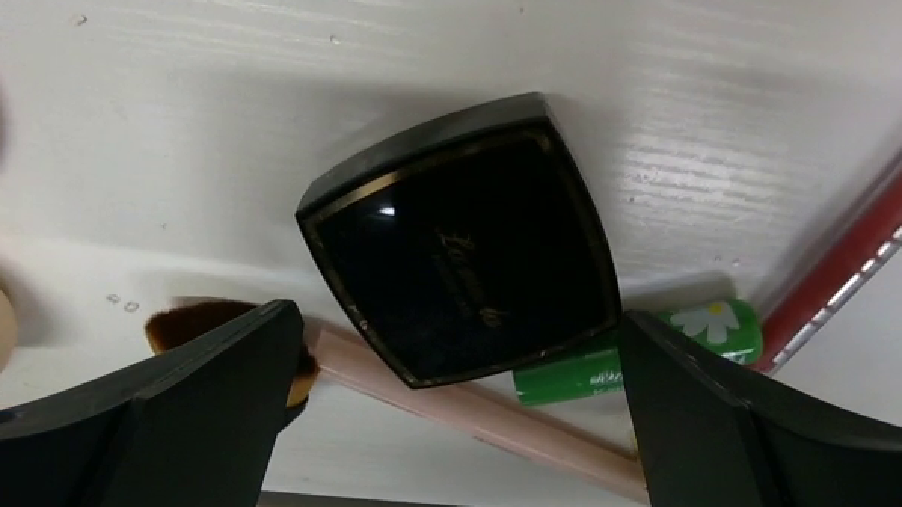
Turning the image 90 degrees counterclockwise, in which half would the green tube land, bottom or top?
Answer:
top
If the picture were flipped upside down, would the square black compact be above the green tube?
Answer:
no
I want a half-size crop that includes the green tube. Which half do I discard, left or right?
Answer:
left
